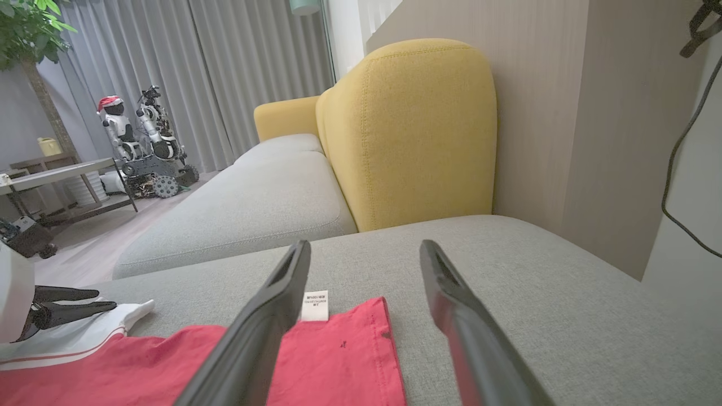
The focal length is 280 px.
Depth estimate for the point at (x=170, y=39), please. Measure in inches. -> The point at (x=170, y=39) sits about 116.1 inches away.
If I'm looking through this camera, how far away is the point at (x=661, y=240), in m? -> Looks like 0.520 meters.
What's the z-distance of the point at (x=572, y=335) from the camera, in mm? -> I'd say 236 millimeters.
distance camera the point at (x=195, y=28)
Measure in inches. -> Close to 116.2 inches.
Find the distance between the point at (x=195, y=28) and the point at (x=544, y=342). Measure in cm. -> Close to 403.7 centimeters.
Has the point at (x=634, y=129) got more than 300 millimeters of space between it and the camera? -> yep
